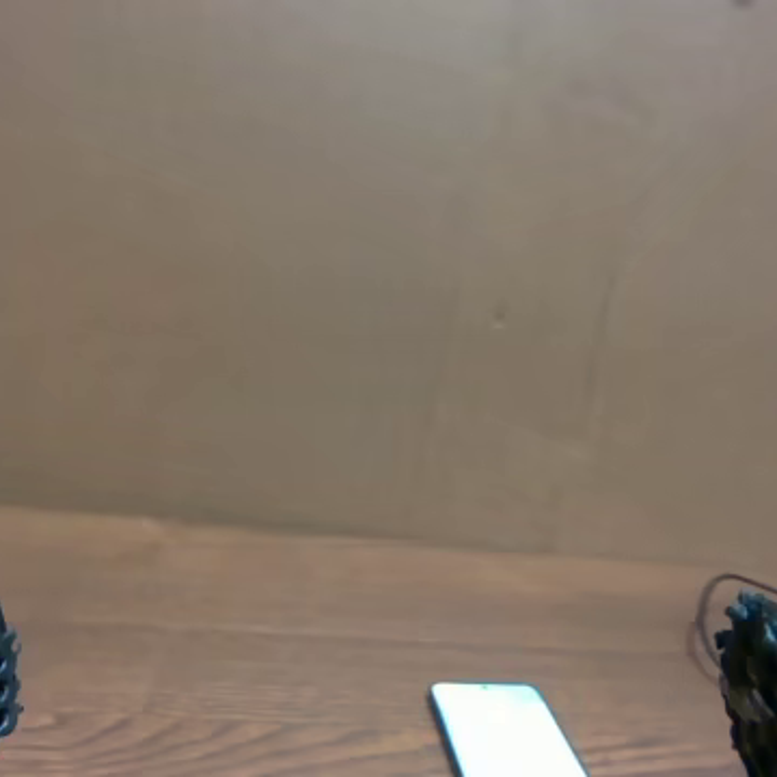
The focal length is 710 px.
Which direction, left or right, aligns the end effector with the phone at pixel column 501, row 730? right
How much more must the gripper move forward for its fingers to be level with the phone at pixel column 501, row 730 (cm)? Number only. 21.8
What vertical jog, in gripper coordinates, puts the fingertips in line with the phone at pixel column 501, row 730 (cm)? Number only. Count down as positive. 29.9
